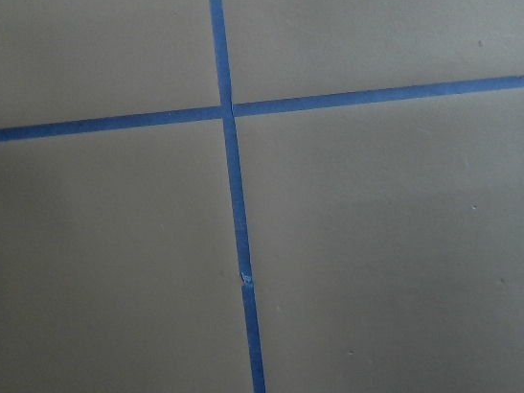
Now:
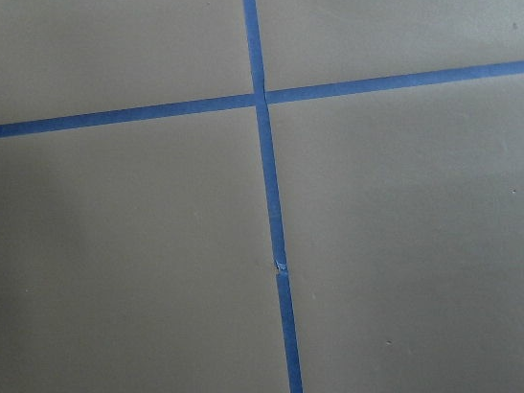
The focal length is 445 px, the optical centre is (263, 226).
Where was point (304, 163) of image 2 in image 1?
[270, 176]
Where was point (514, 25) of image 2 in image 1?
[479, 43]
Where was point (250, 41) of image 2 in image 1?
[217, 53]
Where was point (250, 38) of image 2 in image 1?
[217, 50]
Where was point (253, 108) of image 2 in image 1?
[220, 121]
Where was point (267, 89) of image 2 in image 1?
[234, 102]
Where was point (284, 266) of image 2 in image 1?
[249, 278]
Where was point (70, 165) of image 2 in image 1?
[34, 175]
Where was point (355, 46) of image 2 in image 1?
[323, 60]
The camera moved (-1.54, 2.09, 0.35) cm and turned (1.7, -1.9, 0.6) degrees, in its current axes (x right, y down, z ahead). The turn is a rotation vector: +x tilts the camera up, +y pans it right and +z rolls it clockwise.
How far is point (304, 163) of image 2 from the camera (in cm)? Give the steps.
Match in image 1: (270, 176)
Lens distortion: small
Without the rotation = (270, 176) rotated by (-1.7, 1.9, -0.6) degrees = (284, 189)
Shift in y = 189 − 163 = 26 px
Pixels from centre = 189 − 226 = -37 px
Depth = (focal length × move down − pixels from centre × move ahead) ÷ shift = (445 × 2.09 − (-37) × 0.35) ÷ 26 = (930.05 − (-12.95)) ÷ 26 = 943 ÷ 26 = 36.3 cm
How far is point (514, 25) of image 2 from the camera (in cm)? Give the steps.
Match in image 1: (479, 43)
Lens distortion: small
Without the rotation = (479, 43) rotated by (-1.7, 1.9, -0.6) degrees = (493, 53)
Shift in y = 53 − 25 = 28 px
Pixels from centre = 53 − 226 = -173 px
Depth = (focal length × move down − pixels from centre × move ahead) ÷ shift = (445 × 2.09 − (-173) × 0.35) ÷ 28 = (930.05 − (-60.55)) ÷ 28 = 990.6 ÷ 28 = 35.4 cm
